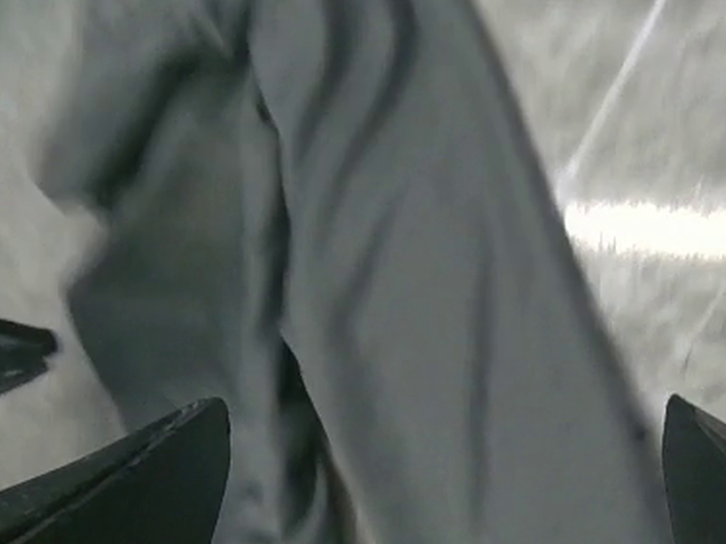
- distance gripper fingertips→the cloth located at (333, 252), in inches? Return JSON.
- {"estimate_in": 8.3}
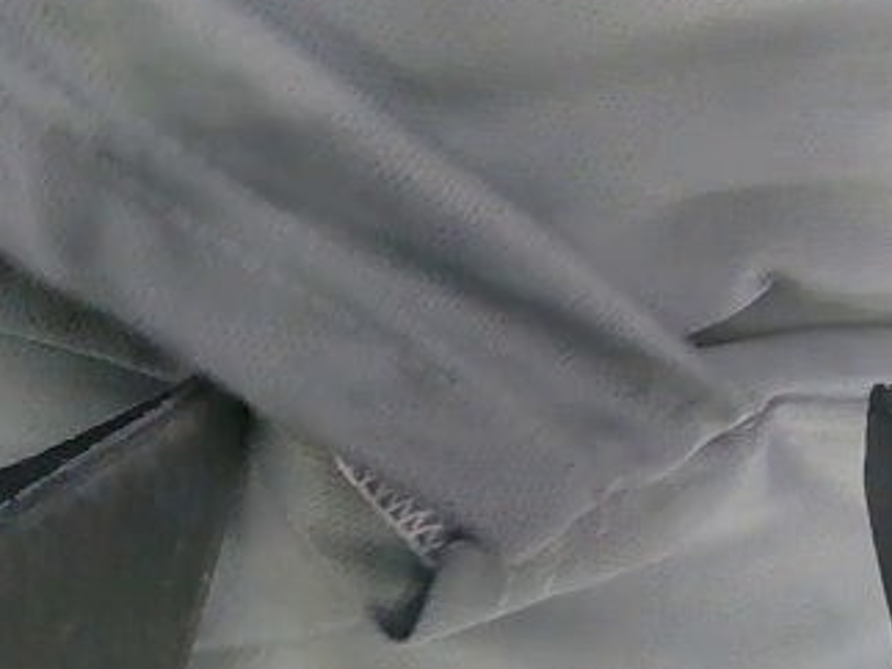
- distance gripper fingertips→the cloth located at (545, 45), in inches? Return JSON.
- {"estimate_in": 2.0}
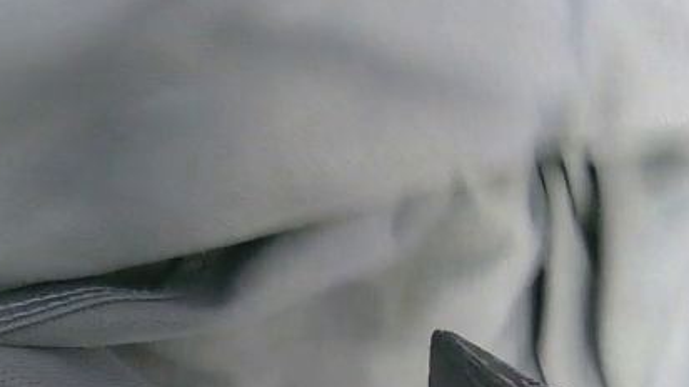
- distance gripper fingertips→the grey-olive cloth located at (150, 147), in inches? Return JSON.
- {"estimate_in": 1.9}
